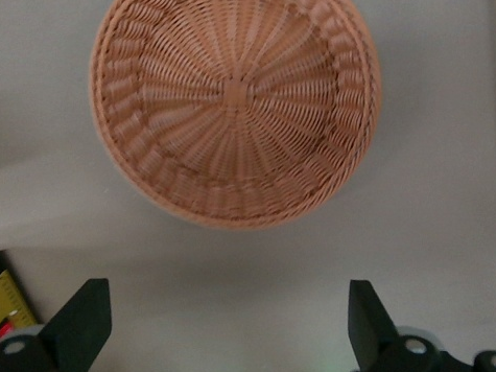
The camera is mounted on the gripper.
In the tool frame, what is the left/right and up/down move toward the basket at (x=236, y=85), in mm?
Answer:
15 millimeters left, 82 millimeters up
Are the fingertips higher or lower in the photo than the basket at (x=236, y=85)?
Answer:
lower
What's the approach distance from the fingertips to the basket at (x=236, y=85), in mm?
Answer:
305 millimeters
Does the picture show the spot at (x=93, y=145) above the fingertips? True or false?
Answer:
true
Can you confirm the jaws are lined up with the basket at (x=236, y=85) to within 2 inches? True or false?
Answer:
false
